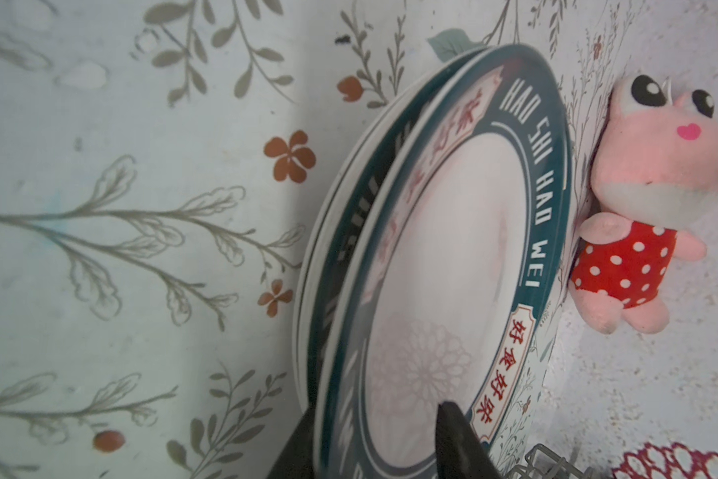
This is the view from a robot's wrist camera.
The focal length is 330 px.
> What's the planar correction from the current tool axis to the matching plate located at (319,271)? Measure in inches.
To center the matching plate located at (319,271) on the tool axis, the gripper moves 0.6 inches left and 1.5 inches up.
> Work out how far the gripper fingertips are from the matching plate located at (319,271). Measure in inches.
The fingertips are 1.7 inches from the matching plate located at (319,271).
